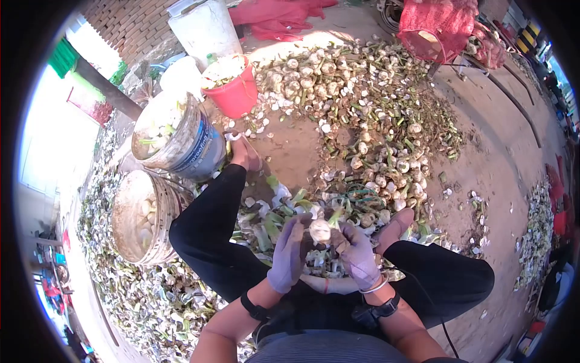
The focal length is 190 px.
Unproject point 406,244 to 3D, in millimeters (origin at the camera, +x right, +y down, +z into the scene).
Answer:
(356, 203, 557)

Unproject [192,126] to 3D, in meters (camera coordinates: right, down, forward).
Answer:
(-0.360, -0.193, 0.508)

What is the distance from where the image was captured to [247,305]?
308mm

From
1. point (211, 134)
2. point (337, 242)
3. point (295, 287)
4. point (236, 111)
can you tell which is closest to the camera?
point (337, 242)

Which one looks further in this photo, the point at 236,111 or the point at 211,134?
the point at 236,111

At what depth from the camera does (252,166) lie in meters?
0.747

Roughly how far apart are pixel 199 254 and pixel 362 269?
1.307ft

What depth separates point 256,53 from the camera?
1.031m

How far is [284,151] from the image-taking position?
2.675 feet

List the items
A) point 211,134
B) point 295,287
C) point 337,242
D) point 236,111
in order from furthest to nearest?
point 236,111 > point 211,134 > point 295,287 > point 337,242

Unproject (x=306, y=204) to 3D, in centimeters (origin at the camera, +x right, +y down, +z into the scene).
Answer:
(1.2, 6.7, 70.3)

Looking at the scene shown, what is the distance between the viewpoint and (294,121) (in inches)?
32.92

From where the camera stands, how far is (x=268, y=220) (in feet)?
2.244

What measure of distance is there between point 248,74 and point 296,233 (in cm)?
71.0

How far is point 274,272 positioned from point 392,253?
17.69 inches

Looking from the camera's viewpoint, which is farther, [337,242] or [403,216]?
[403,216]

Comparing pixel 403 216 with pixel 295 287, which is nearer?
pixel 295 287

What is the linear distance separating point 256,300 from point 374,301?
0.759 ft

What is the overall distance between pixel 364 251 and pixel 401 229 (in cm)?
43.2

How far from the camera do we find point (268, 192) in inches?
29.91

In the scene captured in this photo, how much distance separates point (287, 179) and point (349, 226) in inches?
19.22

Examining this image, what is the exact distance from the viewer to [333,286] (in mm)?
515

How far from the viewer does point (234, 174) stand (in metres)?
0.652
